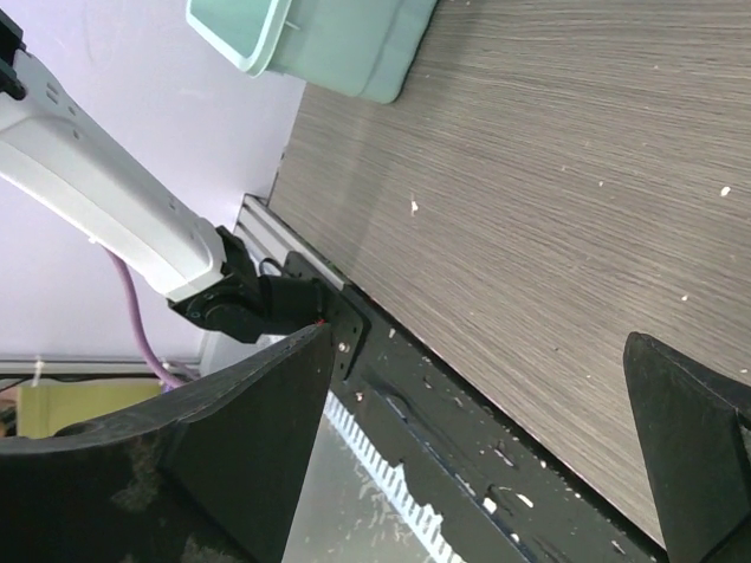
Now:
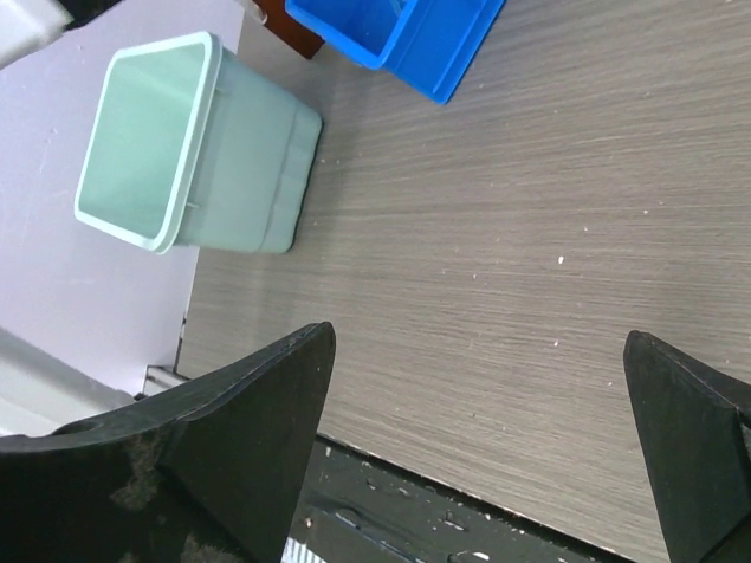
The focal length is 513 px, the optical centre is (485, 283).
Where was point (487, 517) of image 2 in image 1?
[542, 464]
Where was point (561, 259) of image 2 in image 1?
[725, 191]
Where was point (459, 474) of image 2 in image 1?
[522, 408]
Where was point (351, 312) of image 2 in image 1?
[446, 190]
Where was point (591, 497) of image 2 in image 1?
hidden
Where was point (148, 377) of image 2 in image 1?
[244, 205]
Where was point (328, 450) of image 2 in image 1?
[392, 331]
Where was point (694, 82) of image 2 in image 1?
out of view
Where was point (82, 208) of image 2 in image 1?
[192, 10]
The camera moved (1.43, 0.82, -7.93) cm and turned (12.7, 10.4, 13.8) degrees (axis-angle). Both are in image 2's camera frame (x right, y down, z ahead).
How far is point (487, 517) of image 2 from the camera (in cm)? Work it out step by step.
In image 1: (542, 464)
Lens distortion: small
Without the rotation = (542, 464) rotated by (-12.7, -10.4, -13.8) degrees = (510, 591)
Shift in y = 591 - 517 = 74 px
Pixels from centre = 591 - 283 = 308 px
Depth = (focal length * move down - pixels from centre * move ahead) / shift = (513 * 0.82 - 308 * (-7.93)) / 74 = (420.66 - (-2442.44)) / 74 = 2863.1 / 74 = 38.7 cm
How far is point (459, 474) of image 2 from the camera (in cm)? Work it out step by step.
In image 1: (522, 408)
Lens distortion: small
Without the rotation = (522, 408) rotated by (-12.7, -10.4, -13.8) degrees = (474, 534)
Shift in y = 534 - 474 = 60 px
Pixels from centre = 534 - 283 = 251 px
Depth = (focal length * move down - pixels from centre * move ahead) / shift = (513 * 0.82 - 251 * (-7.93)) / 60 = (420.66 - (-1990.43)) / 60 = 2411.09 / 60 = 40.2 cm
